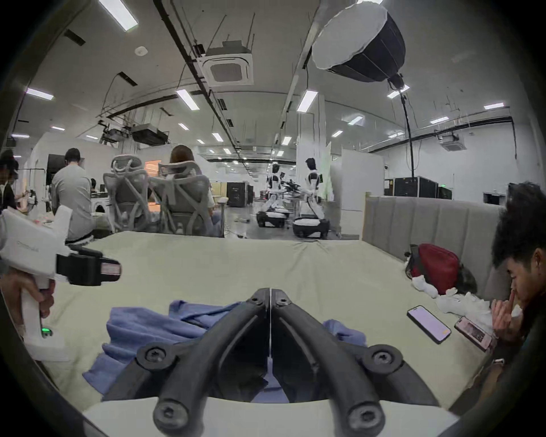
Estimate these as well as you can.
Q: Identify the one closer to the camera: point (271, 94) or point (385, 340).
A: point (385, 340)
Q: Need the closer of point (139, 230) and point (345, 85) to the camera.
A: point (139, 230)
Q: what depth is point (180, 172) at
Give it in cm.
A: 96
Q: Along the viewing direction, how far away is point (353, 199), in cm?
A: 295
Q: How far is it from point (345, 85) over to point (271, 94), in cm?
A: 286
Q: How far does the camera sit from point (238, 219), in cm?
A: 474
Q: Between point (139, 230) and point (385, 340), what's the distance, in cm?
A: 184
